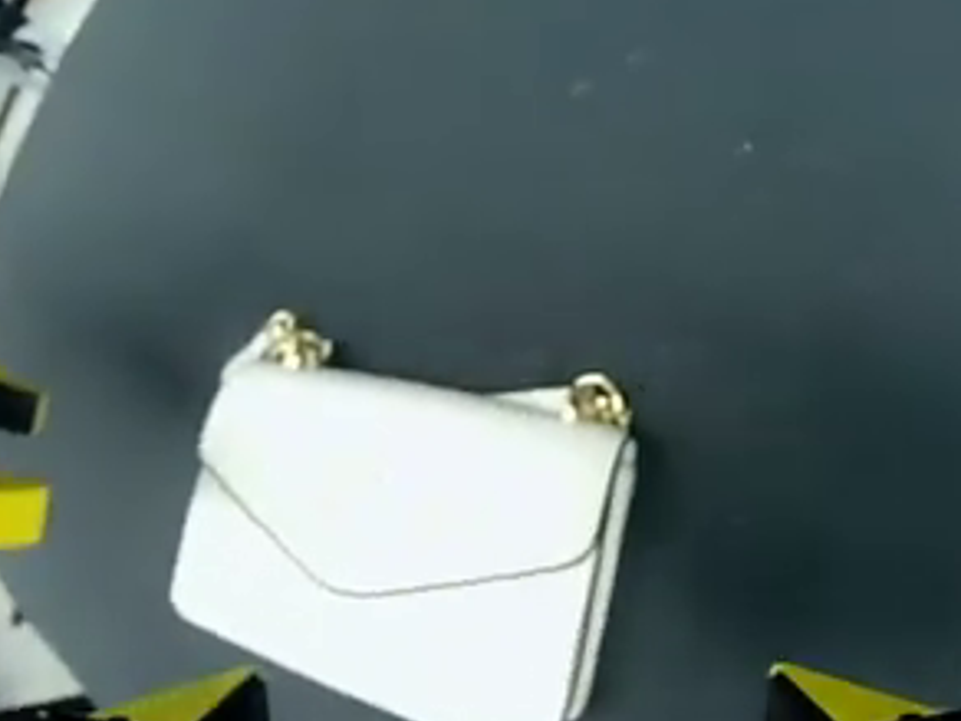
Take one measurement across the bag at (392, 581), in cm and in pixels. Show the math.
Physical size ≈ 13.7 cm
Edge pixels: (368, 704), (431, 387)
Size in the image = √((431 − 368)² + (704 − 387)²) = 323 px
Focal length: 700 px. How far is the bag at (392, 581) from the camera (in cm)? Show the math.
Distance = focal length × physical size ÷ size in the image = 700 × 13.7 ÷ 323 = 29.7 cm
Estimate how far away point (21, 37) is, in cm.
90.6
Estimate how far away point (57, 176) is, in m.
0.500
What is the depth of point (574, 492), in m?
0.256
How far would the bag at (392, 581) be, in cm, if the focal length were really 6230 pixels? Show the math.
Distance = focal length × physical size ÷ size in the image = 6230 × 13.7 ÷ 323 = 264.2 cm
